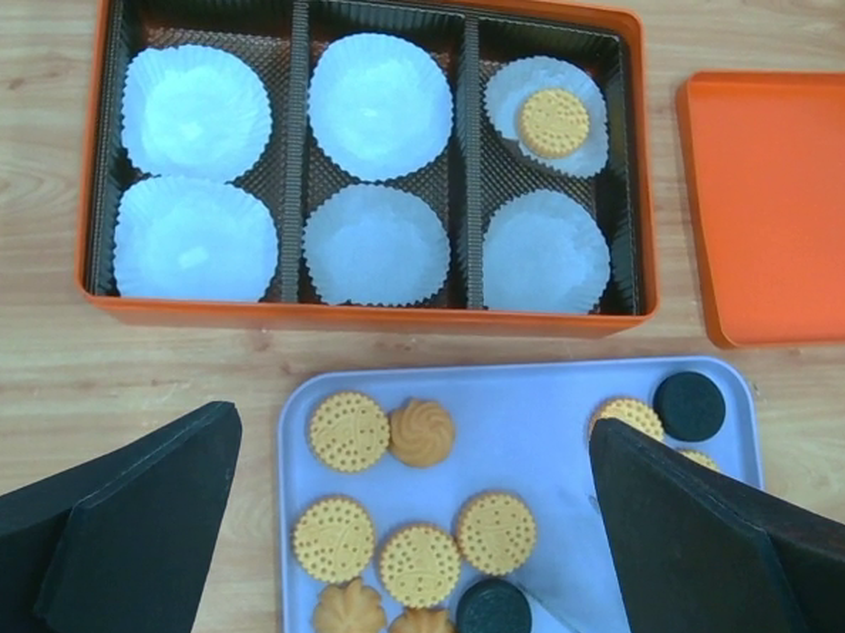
The golden cookie located at (347, 427) is roughly 2 in across.
From the golden cookie located at (347, 427) to the orange box located at (481, 32) it is 10 in.
The orange box located at (481, 32) lies at roughly 15 in from the camera.
Measured from the camera, the golden cookie located at (347, 427) is 14 in away.
